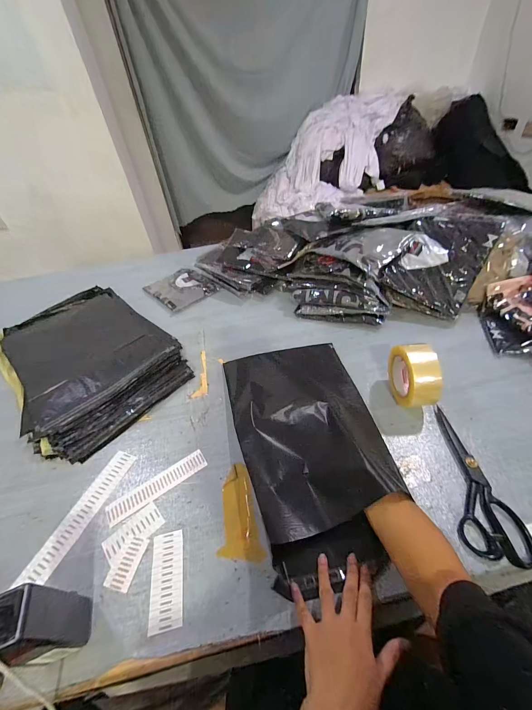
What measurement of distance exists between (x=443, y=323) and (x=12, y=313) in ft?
6.001

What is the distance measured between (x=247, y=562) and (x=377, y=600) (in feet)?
0.568

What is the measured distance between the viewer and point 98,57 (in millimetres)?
1541

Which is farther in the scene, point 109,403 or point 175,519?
point 109,403

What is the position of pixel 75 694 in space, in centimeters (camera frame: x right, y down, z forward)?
(-21.4, 38.3, 31.6)

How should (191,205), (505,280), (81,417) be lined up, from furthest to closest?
(191,205), (505,280), (81,417)

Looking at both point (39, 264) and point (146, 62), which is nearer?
point (39, 264)

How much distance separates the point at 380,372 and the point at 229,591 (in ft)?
1.571

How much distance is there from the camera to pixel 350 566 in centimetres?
37.4

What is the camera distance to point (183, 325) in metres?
0.811

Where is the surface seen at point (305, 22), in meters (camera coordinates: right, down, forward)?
(0.234, -1.984, 1.675)

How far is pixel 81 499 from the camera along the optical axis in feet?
1.588

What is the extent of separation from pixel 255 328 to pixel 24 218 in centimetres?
134.5

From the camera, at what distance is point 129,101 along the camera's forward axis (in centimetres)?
170.2

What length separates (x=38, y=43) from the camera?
951 millimetres

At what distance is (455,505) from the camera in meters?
0.421

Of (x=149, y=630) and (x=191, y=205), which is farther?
(x=191, y=205)

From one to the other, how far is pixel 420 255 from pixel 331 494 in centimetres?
64.0

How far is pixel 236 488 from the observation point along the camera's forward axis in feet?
1.546

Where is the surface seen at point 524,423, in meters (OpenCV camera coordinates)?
(0.475, 0.126, 0.516)

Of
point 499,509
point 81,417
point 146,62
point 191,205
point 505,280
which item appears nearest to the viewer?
point 499,509

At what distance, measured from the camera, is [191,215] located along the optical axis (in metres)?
2.236

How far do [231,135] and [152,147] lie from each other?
555 millimetres
